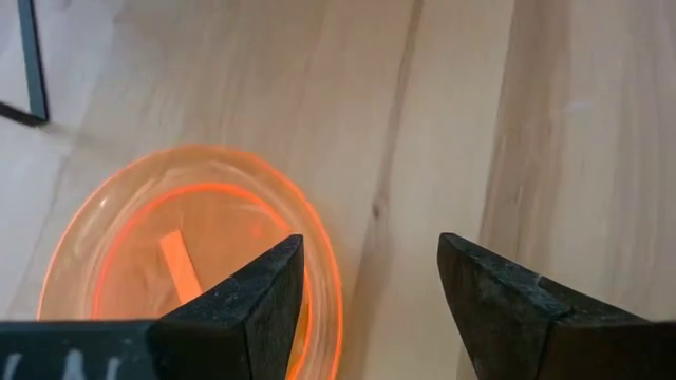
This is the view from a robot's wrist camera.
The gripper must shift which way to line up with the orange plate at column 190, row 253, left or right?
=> left
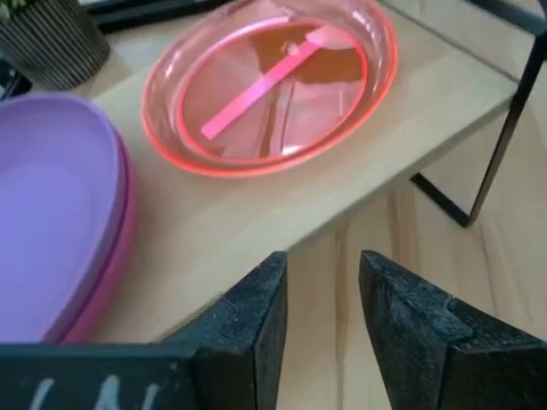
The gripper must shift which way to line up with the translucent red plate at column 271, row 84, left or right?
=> left
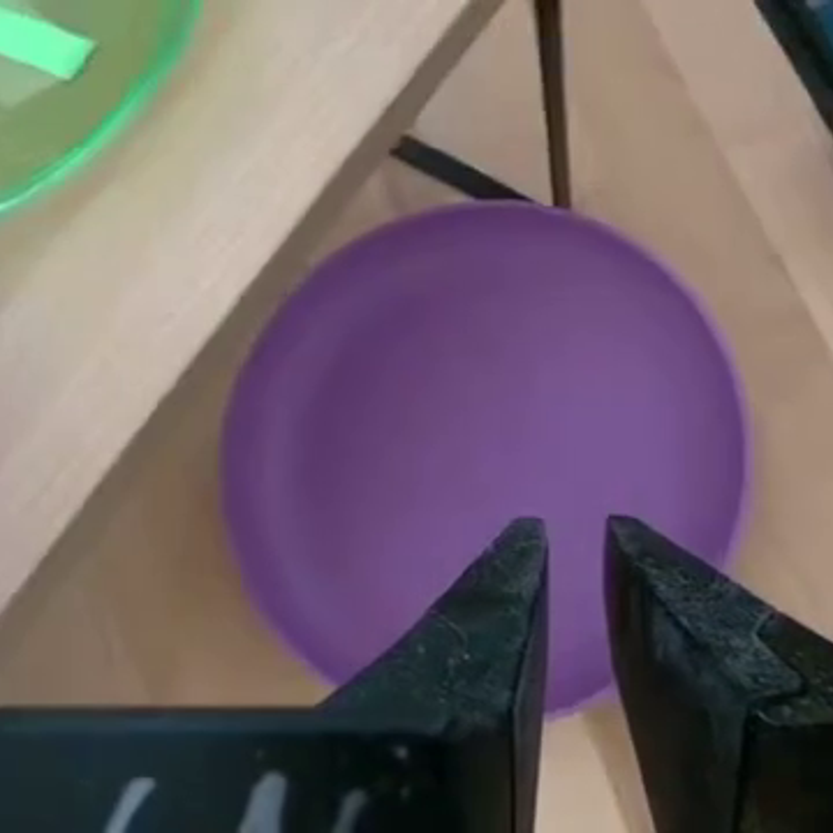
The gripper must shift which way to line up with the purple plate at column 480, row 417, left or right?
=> left
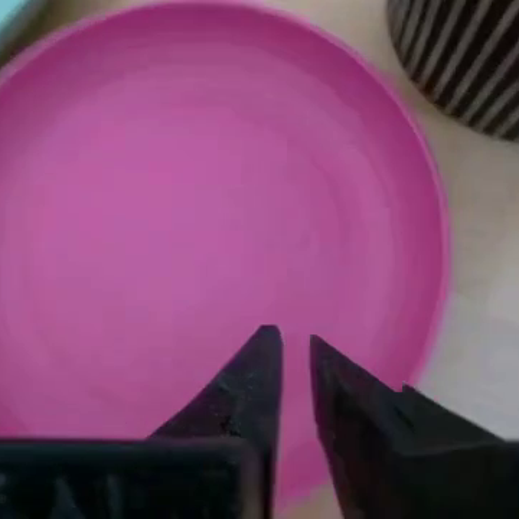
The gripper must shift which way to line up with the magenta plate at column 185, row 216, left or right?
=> left
